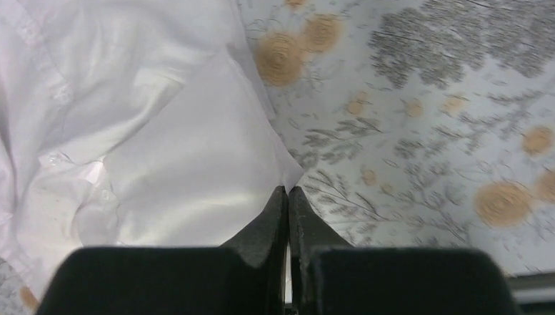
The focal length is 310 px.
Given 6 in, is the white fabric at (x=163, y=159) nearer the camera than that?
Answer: no
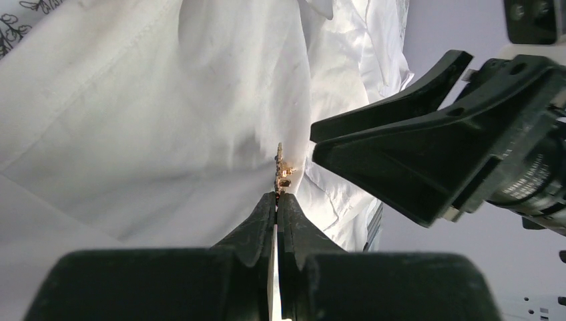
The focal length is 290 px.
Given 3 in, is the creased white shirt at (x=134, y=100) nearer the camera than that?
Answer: no
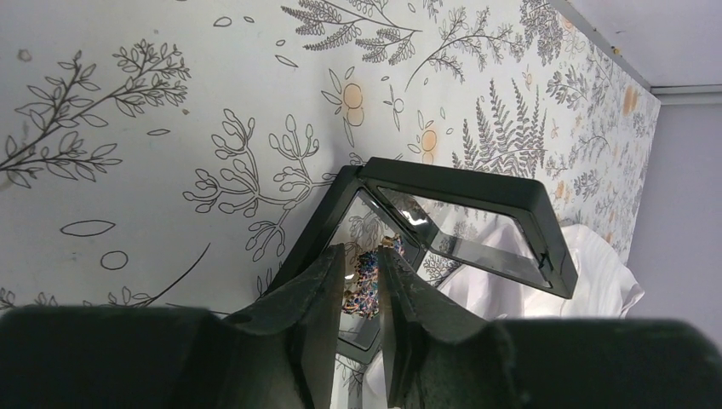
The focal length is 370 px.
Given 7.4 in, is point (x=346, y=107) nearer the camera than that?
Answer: yes
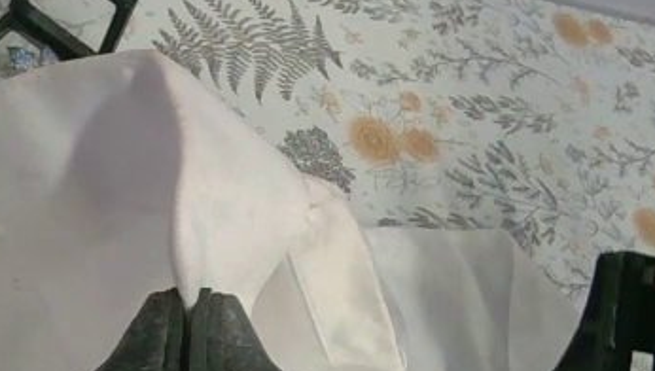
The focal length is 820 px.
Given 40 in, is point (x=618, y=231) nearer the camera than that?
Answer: yes
